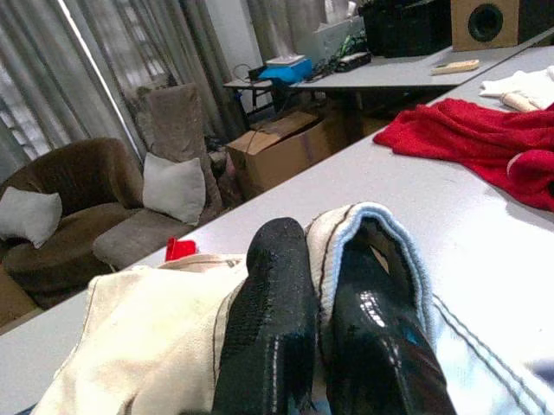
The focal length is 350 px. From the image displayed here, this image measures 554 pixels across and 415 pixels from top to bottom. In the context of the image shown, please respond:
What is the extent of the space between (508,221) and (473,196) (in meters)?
0.071

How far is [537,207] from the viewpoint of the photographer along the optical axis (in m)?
0.430

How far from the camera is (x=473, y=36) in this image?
111.8cm

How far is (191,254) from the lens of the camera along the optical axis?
1.776ft

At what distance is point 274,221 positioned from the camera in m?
0.084

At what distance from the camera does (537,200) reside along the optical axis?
0.428 metres

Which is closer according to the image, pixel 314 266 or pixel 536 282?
pixel 314 266

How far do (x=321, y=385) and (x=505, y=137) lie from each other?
1.829ft

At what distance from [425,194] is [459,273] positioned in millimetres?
174

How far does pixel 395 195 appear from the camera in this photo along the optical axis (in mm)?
555

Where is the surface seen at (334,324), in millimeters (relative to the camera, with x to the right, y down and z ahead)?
(10, 20, 62)

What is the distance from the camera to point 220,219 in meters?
0.662

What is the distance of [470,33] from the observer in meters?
1.123

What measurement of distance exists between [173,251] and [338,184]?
307mm

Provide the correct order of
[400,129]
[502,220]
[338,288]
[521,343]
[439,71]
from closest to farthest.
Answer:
[338,288], [521,343], [502,220], [400,129], [439,71]

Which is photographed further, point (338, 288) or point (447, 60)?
point (447, 60)

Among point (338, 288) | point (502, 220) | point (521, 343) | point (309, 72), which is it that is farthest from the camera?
point (309, 72)

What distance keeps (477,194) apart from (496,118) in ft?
0.571

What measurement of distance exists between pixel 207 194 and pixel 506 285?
105.8 cm

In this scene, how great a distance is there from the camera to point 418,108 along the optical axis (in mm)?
699

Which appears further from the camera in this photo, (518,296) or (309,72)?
(309,72)

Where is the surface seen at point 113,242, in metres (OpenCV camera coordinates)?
(-0.606, 0.122, 1.282)

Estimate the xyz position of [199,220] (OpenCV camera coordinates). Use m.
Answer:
(-0.288, 0.039, 1.263)
